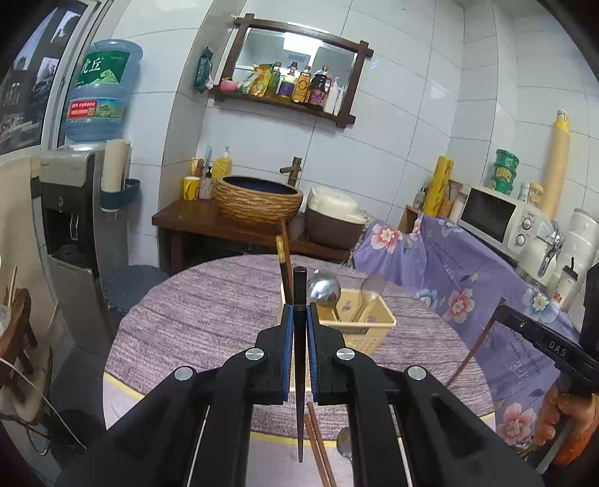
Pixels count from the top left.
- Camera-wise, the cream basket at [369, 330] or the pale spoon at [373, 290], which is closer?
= cream basket
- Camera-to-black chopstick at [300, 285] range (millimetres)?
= 120
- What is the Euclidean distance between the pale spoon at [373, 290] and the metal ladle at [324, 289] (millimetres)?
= 69
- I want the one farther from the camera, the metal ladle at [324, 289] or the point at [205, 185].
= point at [205, 185]
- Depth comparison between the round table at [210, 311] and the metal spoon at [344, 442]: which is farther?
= round table
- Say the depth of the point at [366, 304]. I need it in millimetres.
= 310
